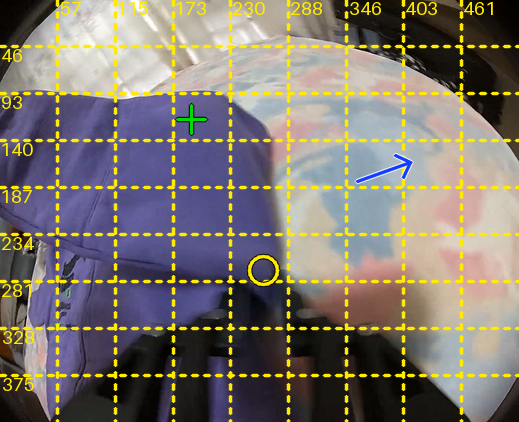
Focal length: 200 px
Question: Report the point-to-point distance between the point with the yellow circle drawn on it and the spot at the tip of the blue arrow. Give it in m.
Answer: 0.158 m

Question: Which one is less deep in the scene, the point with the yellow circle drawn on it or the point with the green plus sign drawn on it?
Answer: The point with the yellow circle drawn on it

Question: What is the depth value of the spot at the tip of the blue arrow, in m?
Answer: 0.134 m

